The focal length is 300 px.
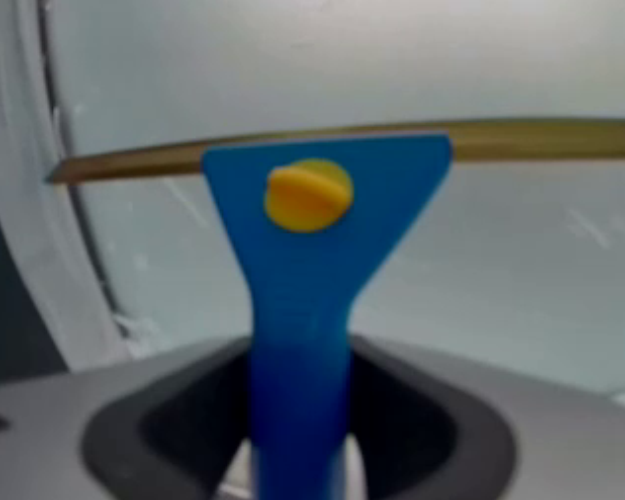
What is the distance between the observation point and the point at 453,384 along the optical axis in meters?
0.073

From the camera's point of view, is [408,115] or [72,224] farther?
[72,224]

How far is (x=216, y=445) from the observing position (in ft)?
0.287

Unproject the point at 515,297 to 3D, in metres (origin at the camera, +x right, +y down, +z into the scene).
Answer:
(0.100, 0.026, 0.134)

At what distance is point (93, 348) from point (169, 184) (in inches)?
6.32

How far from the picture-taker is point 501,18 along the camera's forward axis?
77 mm

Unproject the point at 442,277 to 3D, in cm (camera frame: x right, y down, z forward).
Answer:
(6.1, 1.4, 13.8)

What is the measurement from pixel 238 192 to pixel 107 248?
15.2cm

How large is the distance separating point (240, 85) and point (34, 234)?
6.42 inches

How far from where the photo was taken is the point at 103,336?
0.211 metres

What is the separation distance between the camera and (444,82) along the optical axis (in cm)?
9.5

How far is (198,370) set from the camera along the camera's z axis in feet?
0.279

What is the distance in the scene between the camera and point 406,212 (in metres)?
0.100

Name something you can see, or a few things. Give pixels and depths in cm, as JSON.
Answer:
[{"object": "squeegee", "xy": [301, 271], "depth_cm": 10.1}]

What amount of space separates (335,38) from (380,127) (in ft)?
0.129

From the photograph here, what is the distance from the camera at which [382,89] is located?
0.101 meters

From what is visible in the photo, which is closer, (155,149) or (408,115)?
(408,115)
